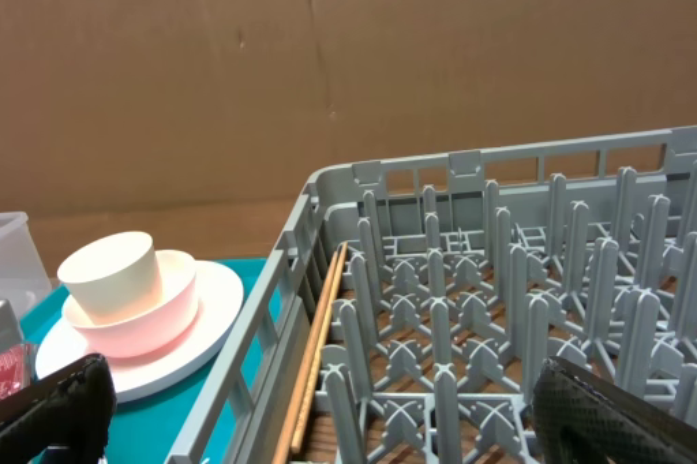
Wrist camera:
Operator: In which direction and by how much should the end effector translate sideways to align with the pale pink dish at pixel [127, 339] (inches)?
Robot: 6.5 to the left
Operator: In which direction and by how much should the end effector translate sideways to align with the red wrapper at pixel [0, 375] (inches)?
Robot: 10.8 to the left
Operator: In which direction and by how much should the end effector translate sideways to align with the cup at pixel [109, 273] (inches)?
Robot: 6.8 to the left
Operator: The cup at pixel [109, 273] — how far ahead of the fingertips along the approach axis (inches)? Digits only.
Robot: 9.0
Operator: Ignoring left-right and up-down, how far ahead of the fingers along the approach axis is the pale pink dish at pixel [127, 339] (inches)? Digits only.
Robot: 8.6
Operator: How far should I advance the hand so its fingertips are level with the red wrapper at pixel [0, 375] (inches)? Digits only.
Robot: 8.2
